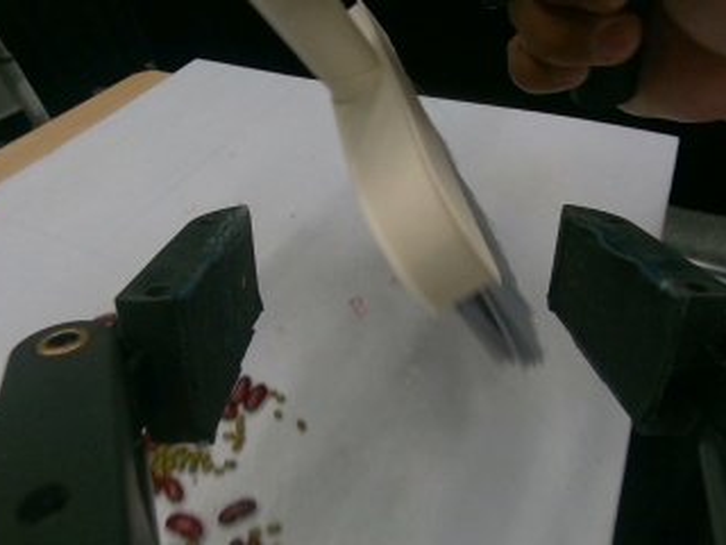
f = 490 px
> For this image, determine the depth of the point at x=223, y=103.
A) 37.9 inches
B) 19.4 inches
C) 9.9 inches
B
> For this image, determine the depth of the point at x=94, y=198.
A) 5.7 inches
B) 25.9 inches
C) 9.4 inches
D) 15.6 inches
D
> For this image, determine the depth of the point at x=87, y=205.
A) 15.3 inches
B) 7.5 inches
A
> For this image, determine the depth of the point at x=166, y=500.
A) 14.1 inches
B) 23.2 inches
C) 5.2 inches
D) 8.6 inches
D
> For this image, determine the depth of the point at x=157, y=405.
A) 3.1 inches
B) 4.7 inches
A
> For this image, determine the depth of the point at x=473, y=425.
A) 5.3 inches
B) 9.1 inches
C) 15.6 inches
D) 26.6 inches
B
